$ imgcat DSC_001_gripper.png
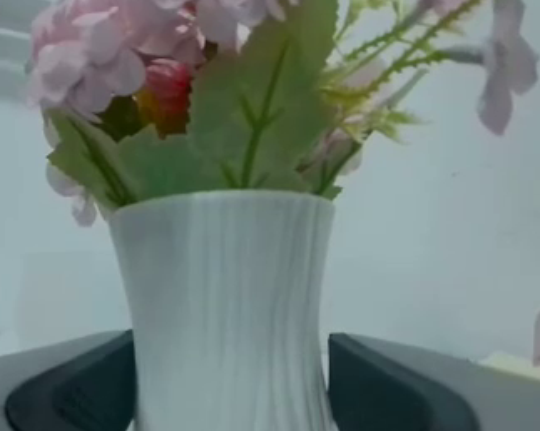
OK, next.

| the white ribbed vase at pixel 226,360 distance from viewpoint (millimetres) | 59 |
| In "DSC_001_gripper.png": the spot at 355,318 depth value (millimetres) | 467 |
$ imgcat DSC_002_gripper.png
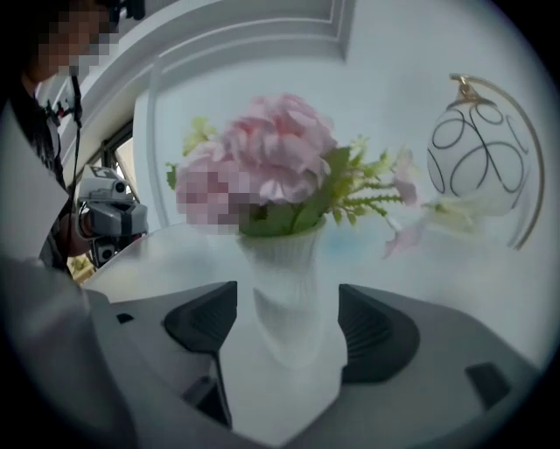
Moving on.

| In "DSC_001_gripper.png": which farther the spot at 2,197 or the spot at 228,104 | spot at 2,197 |
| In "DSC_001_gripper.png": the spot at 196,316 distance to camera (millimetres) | 59 |
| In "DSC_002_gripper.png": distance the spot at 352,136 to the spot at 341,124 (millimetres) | 67 |
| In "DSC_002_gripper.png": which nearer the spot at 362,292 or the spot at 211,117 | spot at 362,292 |
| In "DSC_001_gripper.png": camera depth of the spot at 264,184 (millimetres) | 70 |
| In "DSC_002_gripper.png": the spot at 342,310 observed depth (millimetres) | 74 |
